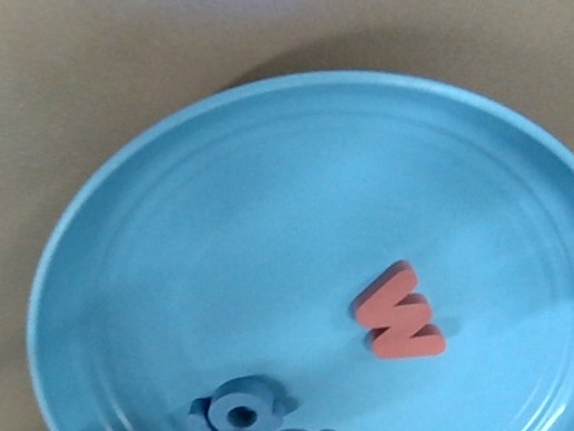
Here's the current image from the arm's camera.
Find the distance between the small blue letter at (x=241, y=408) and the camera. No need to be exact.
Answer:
approx. 22cm
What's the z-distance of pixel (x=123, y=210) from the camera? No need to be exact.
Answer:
approx. 18cm
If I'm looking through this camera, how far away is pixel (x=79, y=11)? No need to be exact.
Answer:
approx. 18cm
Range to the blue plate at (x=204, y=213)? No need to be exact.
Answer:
approx. 19cm
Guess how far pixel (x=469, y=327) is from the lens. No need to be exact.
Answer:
approx. 20cm
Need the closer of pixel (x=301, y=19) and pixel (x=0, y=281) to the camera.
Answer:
pixel (x=301, y=19)
